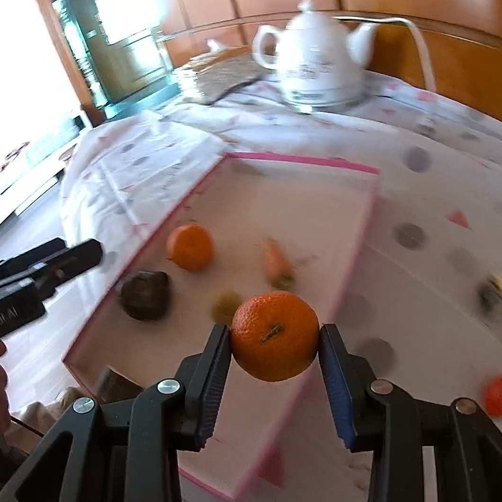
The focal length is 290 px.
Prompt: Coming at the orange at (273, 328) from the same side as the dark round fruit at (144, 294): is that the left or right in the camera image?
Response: Left

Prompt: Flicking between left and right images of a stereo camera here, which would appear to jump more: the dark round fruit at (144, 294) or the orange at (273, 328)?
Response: The orange

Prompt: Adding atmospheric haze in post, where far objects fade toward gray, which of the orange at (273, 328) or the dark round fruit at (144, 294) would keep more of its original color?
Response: The orange

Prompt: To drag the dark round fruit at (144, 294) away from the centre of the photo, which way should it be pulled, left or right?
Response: Left

